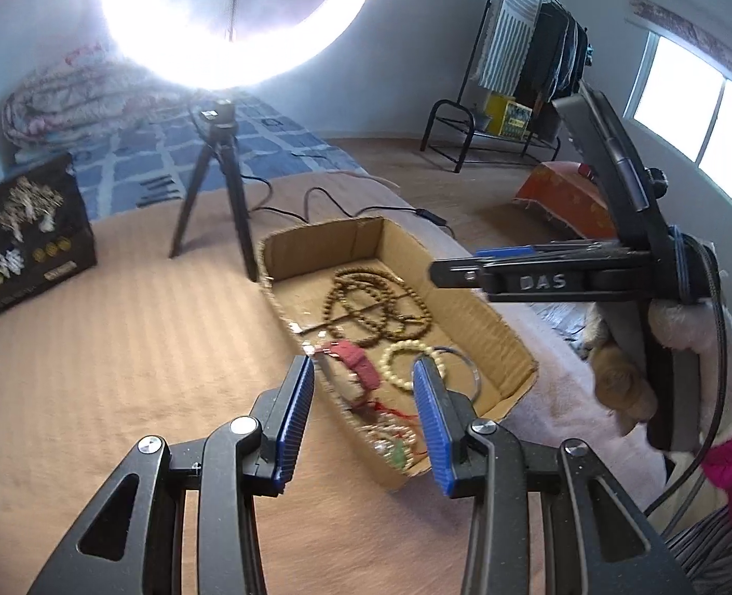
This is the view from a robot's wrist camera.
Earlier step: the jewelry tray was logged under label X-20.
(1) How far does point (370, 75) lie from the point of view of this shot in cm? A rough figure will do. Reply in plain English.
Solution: That's 151 centimeters.
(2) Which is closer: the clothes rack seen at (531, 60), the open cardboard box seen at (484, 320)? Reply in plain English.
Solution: The open cardboard box is in front.
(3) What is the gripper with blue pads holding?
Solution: Nothing
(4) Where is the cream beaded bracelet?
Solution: In the cardboard box
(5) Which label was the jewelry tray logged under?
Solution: The jewelry tray was logged under label X-20.
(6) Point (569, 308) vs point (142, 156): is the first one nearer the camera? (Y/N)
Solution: N
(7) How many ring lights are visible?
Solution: One
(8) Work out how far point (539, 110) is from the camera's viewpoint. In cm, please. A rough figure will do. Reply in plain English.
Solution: 178 centimeters.
